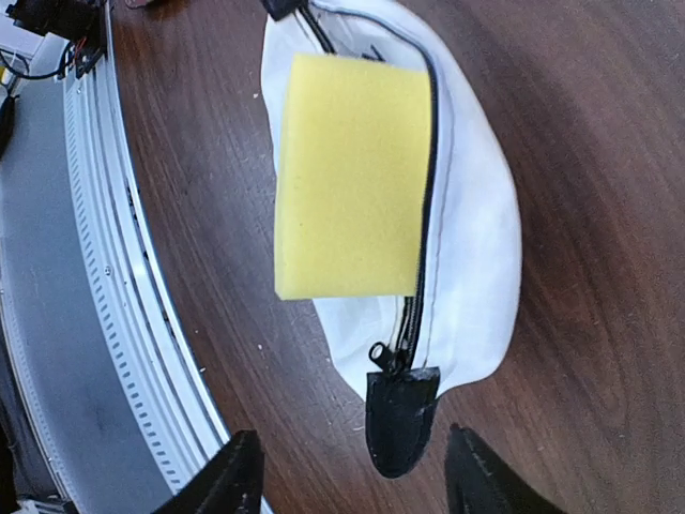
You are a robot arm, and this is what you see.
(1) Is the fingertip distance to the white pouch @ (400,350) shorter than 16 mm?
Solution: No
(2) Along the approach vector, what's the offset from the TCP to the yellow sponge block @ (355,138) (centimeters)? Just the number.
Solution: 5.9
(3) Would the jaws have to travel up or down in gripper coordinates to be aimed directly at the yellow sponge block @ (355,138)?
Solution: up
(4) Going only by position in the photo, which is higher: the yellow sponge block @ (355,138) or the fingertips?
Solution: The yellow sponge block @ (355,138)
